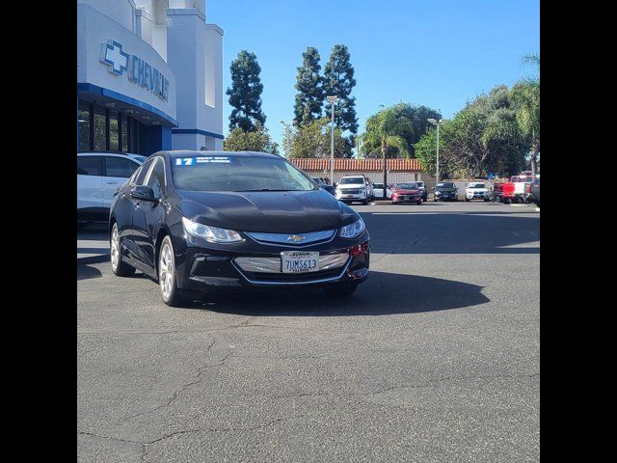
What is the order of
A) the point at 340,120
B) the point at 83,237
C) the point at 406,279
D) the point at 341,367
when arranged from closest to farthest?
1. the point at 341,367
2. the point at 406,279
3. the point at 83,237
4. the point at 340,120

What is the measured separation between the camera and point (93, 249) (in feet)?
42.7

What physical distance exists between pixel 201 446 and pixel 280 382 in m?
1.11

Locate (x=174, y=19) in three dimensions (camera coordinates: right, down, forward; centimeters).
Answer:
(-644, -1014, 3594)

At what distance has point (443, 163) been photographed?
72375 mm

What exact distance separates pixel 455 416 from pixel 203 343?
231 centimetres

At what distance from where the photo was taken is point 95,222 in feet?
57.1

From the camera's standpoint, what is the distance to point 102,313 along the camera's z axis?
6.99 m

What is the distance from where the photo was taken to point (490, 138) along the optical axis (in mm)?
70688

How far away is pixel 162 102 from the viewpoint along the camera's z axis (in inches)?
1163

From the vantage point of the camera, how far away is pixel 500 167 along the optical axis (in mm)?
71000

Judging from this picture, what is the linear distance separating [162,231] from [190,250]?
751 millimetres

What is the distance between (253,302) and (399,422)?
3.80 metres

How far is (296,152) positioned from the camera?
240 feet

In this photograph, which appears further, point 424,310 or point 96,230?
point 96,230

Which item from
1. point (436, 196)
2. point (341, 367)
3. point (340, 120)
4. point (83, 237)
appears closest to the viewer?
point (341, 367)

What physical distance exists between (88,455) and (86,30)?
751 inches

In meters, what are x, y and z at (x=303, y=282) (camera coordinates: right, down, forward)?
(-0.05, 0.46, 6.83)

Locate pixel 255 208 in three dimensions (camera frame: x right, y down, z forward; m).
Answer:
(-0.49, -0.21, 7.03)

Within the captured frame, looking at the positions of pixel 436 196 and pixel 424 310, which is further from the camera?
pixel 436 196

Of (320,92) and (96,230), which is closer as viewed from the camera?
(96,230)

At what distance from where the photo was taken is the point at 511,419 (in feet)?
12.7

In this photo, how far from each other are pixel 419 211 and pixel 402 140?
152 ft
